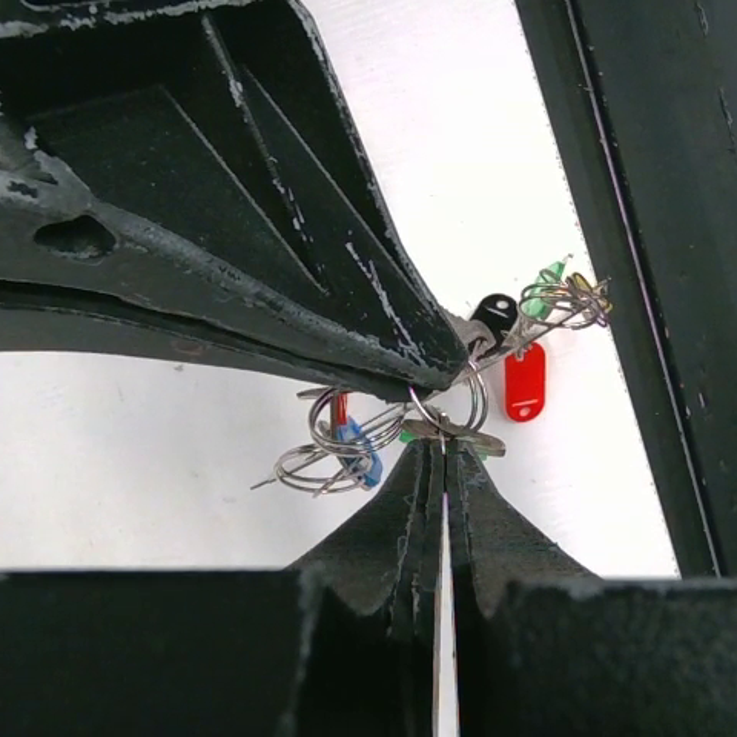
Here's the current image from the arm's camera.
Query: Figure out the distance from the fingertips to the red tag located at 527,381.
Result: Approximately 0.21 metres.
